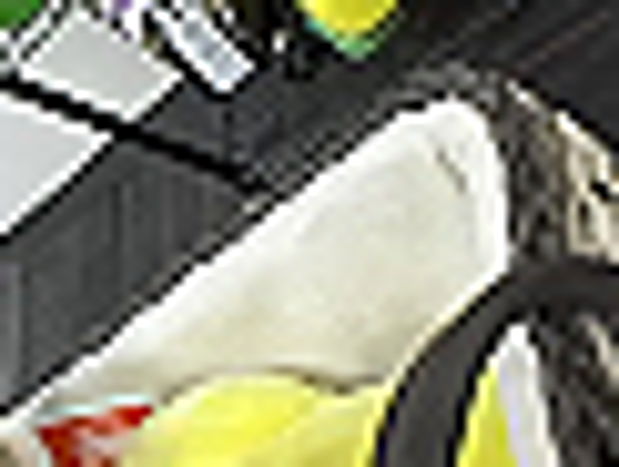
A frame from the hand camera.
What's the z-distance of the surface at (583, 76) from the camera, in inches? It's 35.4 inches away.
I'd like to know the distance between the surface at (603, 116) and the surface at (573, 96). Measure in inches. Close to 1.7 inches.
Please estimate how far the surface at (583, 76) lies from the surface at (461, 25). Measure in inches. They're about 7.5 inches apart.
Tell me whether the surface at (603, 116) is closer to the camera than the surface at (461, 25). Yep.
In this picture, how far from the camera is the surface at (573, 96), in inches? It's 35.5 inches away.
